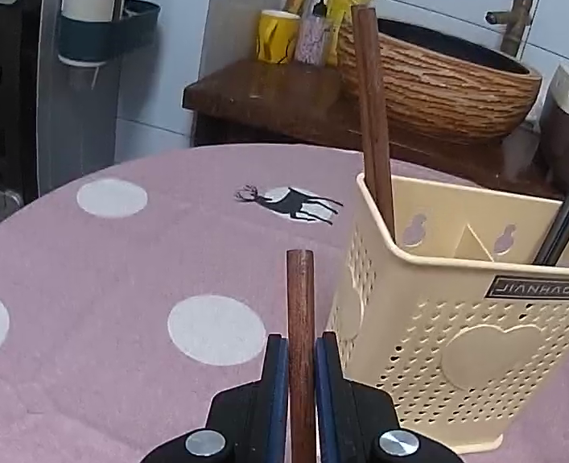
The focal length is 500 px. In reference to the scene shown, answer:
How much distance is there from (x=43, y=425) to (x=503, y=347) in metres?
0.255

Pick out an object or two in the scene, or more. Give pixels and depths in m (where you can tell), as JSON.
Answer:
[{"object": "brown wooden chopstick", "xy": [301, 327]}, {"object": "sink counter", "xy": [429, 85], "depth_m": 0.704}, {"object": "cream perforated utensil holder", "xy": [469, 319], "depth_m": 0.206}]

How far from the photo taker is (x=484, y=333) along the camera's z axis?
21.2cm

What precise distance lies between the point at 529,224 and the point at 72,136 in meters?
0.752

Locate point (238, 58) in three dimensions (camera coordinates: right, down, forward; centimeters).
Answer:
(-9.6, -35.7, 97.5)

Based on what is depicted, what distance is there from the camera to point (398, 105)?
750mm

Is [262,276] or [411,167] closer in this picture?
[262,276]

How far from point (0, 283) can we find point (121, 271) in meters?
0.099

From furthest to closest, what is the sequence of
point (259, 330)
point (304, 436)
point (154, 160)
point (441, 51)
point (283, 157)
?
point (441, 51) → point (283, 157) → point (154, 160) → point (259, 330) → point (304, 436)

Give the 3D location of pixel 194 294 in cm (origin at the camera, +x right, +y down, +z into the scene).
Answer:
(-6.9, 4.8, 37.2)

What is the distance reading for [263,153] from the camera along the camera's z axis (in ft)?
1.994

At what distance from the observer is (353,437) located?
3.17 inches

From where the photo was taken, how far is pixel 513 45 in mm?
928

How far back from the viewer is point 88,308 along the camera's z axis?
13.16 inches

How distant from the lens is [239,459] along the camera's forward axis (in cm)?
7.6

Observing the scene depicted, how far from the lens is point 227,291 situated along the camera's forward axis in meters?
0.380

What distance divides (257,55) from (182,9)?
26.9 centimetres

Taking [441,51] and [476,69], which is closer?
[476,69]
